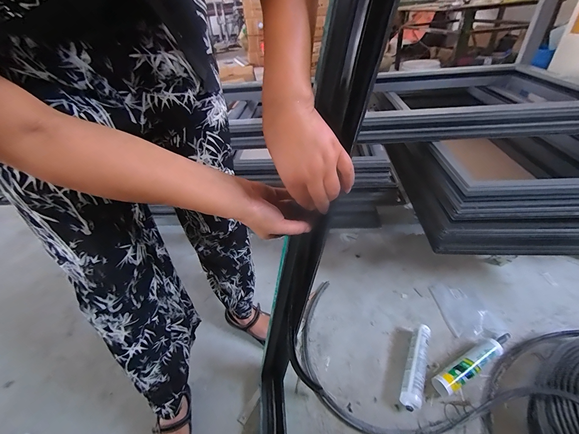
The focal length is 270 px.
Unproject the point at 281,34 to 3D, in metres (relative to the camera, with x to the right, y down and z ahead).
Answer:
(-0.008, -0.186, 0.279)

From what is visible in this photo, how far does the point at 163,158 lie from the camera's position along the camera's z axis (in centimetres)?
33.2

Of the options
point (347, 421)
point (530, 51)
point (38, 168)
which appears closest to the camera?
point (38, 168)

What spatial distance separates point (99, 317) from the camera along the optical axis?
18.95 inches

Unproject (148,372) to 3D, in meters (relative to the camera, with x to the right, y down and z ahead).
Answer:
(-0.296, 0.324, 0.574)

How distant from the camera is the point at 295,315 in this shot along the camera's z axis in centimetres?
53.8

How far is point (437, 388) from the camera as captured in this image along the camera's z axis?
70.7 cm

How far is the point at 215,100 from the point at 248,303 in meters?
0.57

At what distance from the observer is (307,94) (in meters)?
0.30

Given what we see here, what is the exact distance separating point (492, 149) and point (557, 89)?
0.938 ft

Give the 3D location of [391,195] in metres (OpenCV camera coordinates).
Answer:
(0.315, -0.066, 0.844)

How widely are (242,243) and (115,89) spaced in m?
0.42

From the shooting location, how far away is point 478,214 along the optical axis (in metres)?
0.68

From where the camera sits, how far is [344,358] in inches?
31.87

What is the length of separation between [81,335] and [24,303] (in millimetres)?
342

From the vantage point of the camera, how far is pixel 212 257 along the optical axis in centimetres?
69.0

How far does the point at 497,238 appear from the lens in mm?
745

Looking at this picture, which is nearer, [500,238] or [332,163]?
[332,163]

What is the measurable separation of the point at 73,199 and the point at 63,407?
0.79 m

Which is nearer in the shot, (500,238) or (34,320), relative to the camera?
(500,238)

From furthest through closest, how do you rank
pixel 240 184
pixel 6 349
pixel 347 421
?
pixel 6 349 → pixel 347 421 → pixel 240 184

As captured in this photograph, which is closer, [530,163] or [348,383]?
[348,383]

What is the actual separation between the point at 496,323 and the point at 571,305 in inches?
11.05
